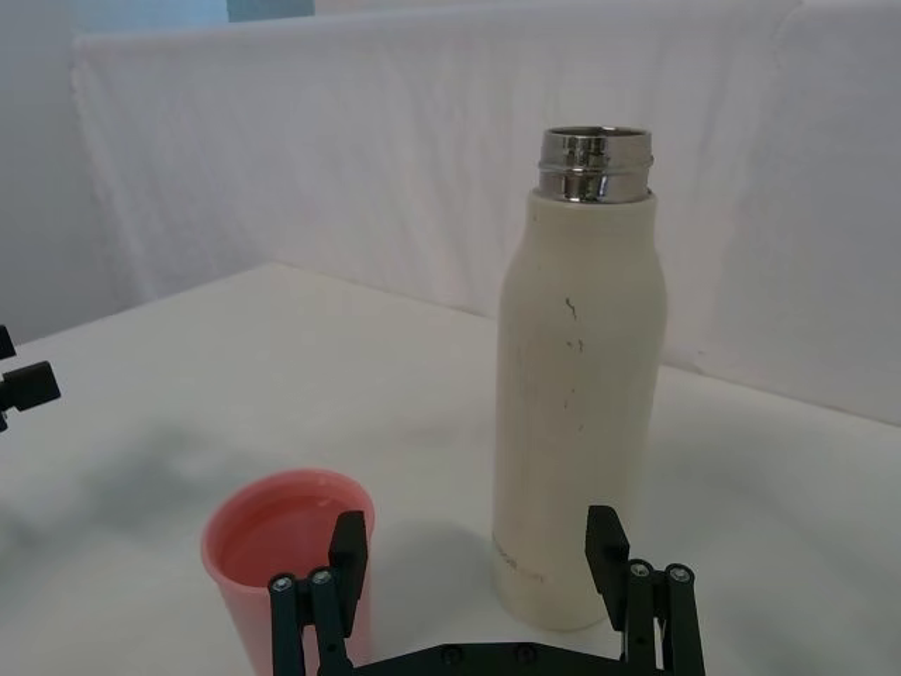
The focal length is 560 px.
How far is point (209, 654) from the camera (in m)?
0.269
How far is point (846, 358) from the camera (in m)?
0.433
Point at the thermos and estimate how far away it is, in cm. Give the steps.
Pixel: (577, 424)
Opposite edges: (496, 372), (654, 383)
Size in the image = √((654 − 496)² + (383 − 372)²) = 158 px
True size ≈ 6.0 cm
Distance = focal length × true size ÷ size in the image = 560 × 6.0 ÷ 158 = 21.3 cm
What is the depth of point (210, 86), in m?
0.723
